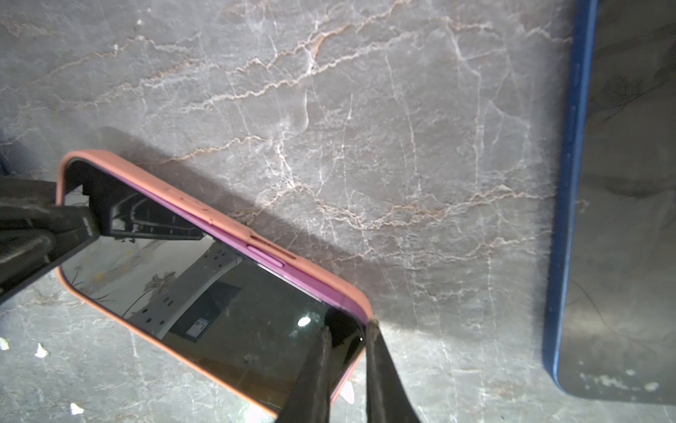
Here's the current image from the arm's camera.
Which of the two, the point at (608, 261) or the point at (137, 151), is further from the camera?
the point at (137, 151)
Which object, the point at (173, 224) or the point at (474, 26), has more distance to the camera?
the point at (173, 224)
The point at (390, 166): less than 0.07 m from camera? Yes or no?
no
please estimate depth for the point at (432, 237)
0.098 m
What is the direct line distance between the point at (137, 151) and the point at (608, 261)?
0.196 m
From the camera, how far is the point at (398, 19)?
0.086 m
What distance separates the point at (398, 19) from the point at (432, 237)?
0.078 m
